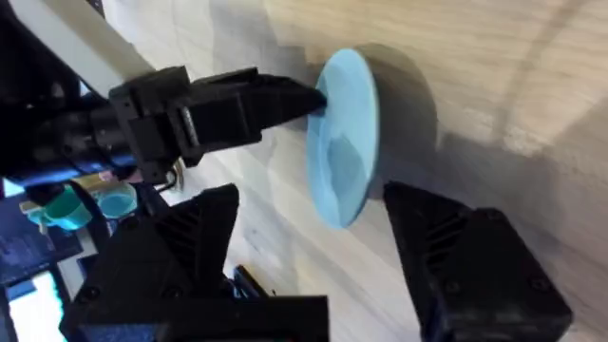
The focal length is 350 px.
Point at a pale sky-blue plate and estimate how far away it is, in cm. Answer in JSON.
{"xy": [343, 139], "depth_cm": 23.5}
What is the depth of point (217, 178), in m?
0.469
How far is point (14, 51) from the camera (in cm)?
21.7
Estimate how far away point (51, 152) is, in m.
0.235
